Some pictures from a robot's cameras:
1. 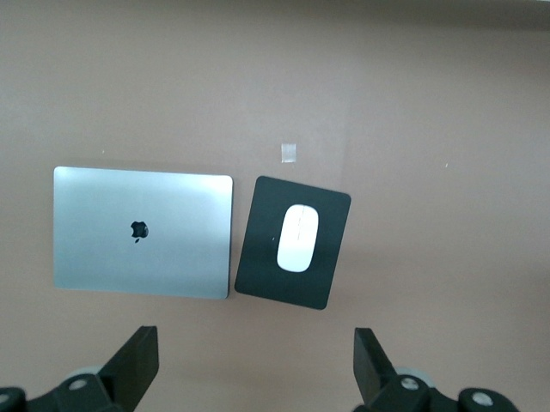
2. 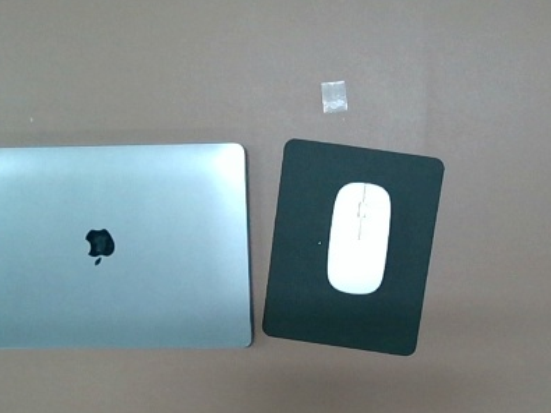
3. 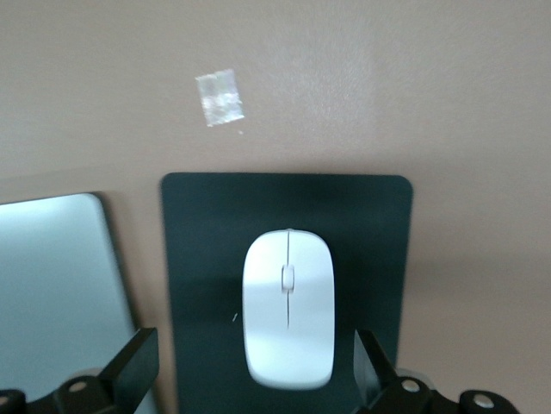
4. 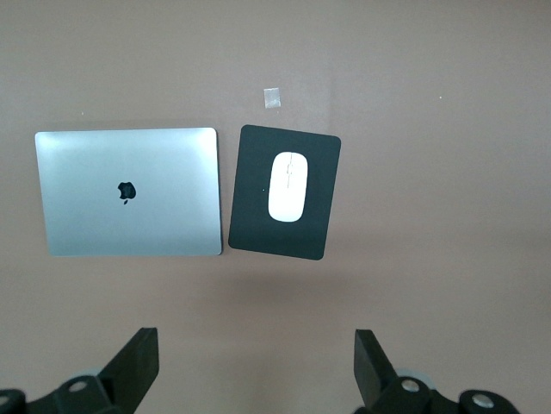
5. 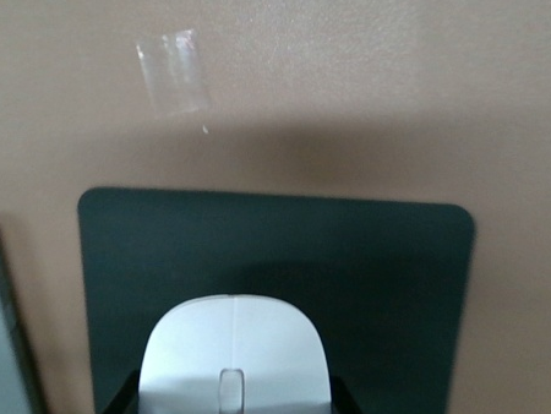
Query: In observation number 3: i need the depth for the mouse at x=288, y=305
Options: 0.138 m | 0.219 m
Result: 0.219 m
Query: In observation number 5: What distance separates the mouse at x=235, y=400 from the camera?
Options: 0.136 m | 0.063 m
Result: 0.136 m
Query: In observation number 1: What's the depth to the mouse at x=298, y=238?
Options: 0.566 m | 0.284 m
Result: 0.566 m
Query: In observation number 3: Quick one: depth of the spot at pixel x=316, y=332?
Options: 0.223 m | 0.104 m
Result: 0.223 m
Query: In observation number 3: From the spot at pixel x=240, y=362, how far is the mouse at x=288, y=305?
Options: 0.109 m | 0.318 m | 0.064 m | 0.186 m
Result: 0.064 m
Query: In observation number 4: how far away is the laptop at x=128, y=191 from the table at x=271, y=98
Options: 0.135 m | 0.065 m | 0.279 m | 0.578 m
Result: 0.279 m
